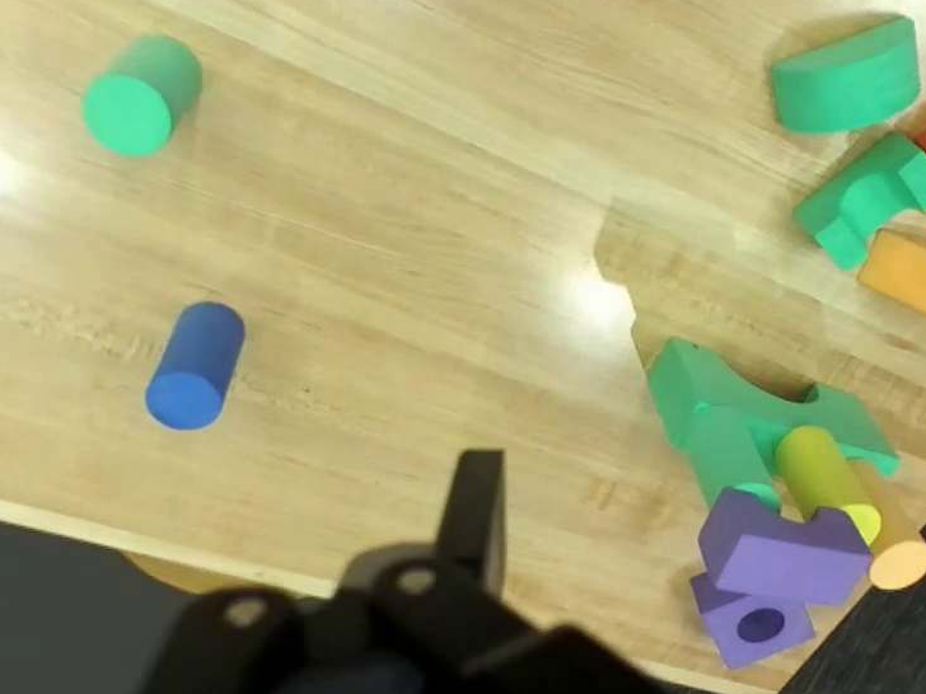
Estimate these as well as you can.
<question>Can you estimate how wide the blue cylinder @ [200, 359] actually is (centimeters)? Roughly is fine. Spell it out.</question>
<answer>four centimetres</answer>
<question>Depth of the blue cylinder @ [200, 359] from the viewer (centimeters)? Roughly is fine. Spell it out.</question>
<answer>fifty centimetres</answer>
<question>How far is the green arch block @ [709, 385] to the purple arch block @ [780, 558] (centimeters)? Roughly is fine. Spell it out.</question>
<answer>fourteen centimetres</answer>
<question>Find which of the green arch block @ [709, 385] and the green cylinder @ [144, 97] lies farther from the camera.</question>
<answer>the green arch block</answer>
